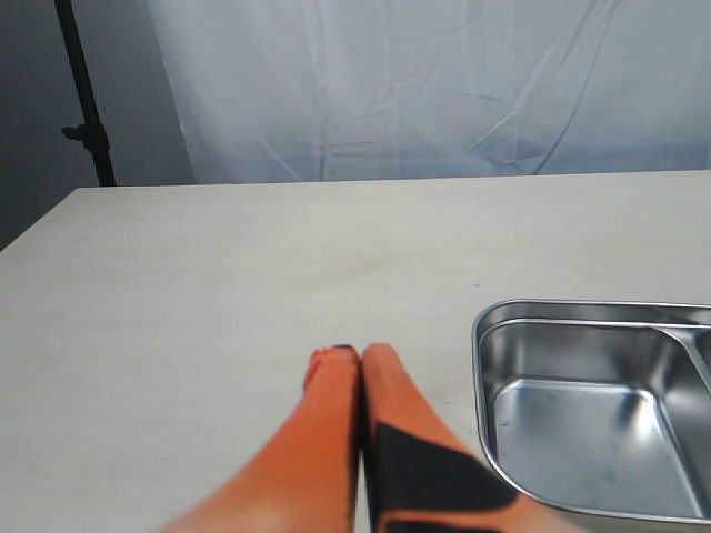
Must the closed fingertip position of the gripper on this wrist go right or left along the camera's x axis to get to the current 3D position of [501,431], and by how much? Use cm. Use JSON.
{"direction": "right", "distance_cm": 9.3}

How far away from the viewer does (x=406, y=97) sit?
703 millimetres

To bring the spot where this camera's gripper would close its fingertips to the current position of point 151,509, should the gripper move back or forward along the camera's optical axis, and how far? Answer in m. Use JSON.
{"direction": "forward", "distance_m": 0.197}

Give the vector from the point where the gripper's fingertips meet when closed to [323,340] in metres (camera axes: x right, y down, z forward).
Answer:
(-0.026, 0.046, 0.313)

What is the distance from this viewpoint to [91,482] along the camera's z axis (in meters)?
0.33

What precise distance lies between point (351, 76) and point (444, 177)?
0.19 m

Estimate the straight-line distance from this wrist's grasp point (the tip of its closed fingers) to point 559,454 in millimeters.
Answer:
267

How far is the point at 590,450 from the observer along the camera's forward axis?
337 mm

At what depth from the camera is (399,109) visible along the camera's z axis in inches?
28.00

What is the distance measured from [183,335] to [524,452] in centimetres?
27.2

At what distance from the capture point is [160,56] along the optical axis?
2.318ft

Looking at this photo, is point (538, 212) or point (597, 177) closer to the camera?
point (538, 212)

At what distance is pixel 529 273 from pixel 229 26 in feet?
1.54

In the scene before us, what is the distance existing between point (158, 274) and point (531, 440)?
1.192 feet

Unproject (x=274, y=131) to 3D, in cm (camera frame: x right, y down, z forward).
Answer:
(-10.8, -15.0, 74.6)

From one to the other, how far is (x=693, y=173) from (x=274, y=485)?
722 mm

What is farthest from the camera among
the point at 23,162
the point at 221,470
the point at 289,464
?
the point at 23,162

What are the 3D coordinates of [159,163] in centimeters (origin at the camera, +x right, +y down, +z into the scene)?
(-27.9, -11.2, 78.7)

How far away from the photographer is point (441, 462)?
0.07 m

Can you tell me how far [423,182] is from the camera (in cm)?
67.6

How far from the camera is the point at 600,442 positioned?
34.2 centimetres

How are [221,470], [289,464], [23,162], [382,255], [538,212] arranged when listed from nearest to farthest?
[289,464], [221,470], [382,255], [538,212], [23,162]

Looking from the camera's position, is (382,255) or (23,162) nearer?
(382,255)

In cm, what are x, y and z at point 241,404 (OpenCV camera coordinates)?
(-7.8, 11.3, 38.1)

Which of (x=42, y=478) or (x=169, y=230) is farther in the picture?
(x=169, y=230)

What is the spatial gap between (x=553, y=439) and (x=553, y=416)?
18 millimetres

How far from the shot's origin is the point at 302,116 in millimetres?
730
